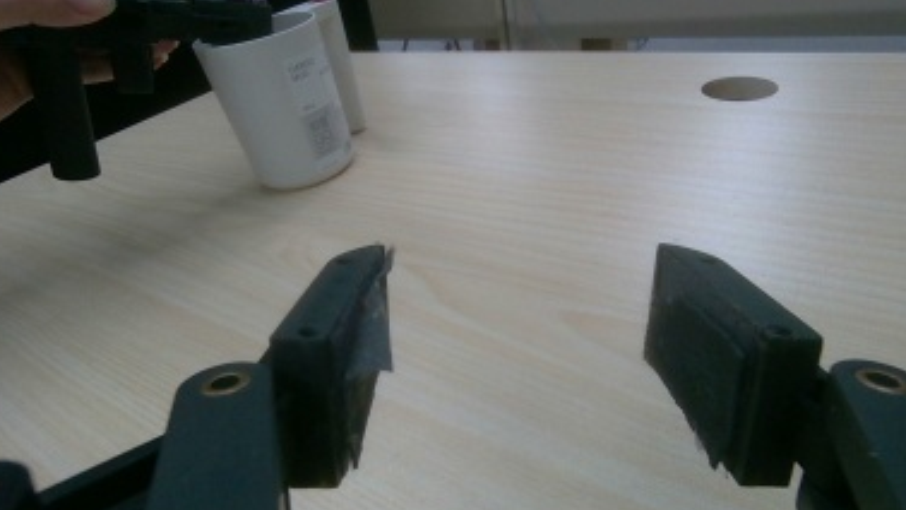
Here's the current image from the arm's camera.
The breadth of the cup at (282,97) is about 69 mm.
